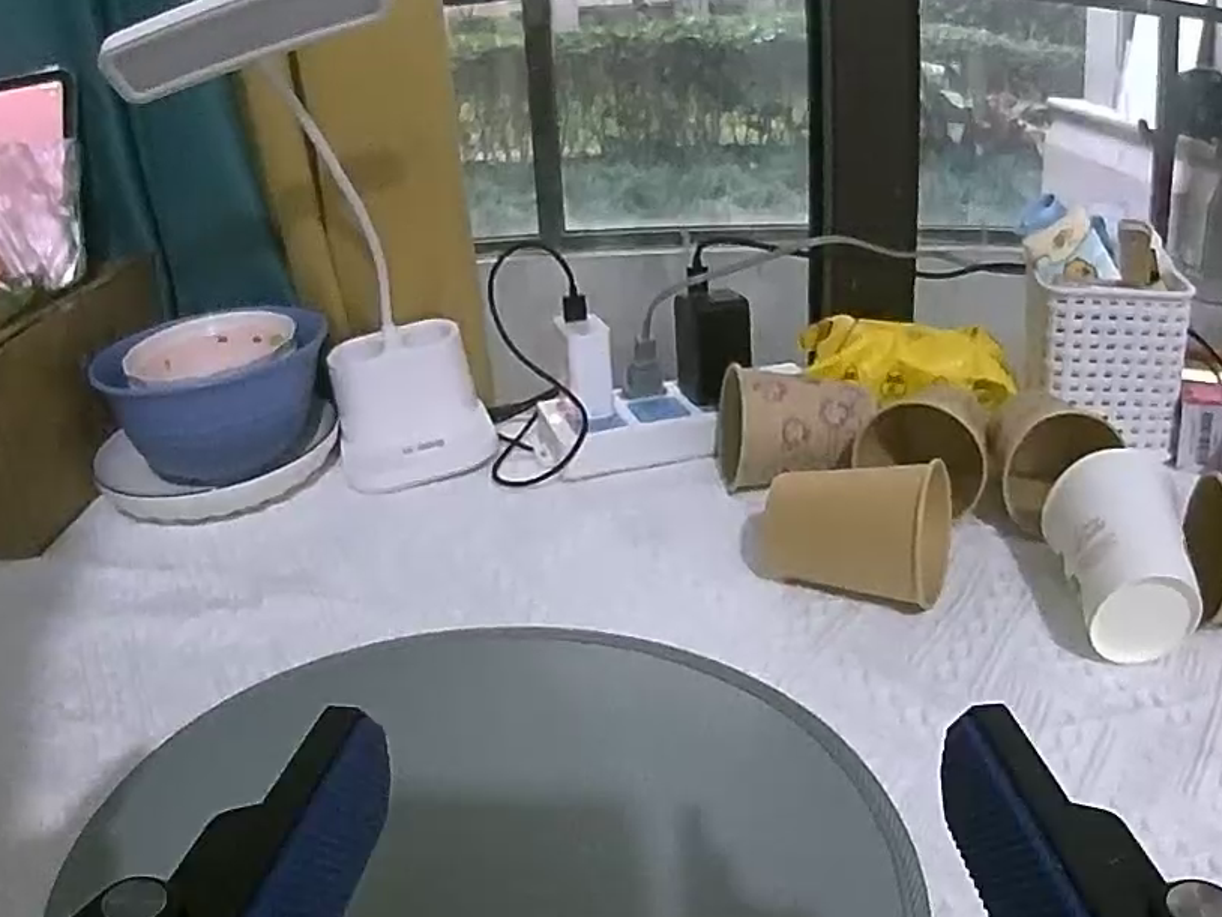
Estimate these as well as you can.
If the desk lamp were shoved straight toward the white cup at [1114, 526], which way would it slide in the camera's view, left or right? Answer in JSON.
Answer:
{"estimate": "right"}
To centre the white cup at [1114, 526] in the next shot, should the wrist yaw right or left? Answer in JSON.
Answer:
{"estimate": "right"}
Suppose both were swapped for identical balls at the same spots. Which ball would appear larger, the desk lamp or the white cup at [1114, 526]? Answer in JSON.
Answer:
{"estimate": "the white cup"}
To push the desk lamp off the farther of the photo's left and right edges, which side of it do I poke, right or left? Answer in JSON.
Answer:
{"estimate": "left"}
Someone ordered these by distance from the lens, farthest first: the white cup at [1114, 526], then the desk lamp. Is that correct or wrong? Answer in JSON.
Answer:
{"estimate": "wrong"}
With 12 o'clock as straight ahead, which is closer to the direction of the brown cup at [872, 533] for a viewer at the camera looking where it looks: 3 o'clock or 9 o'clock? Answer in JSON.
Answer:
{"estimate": "3 o'clock"}
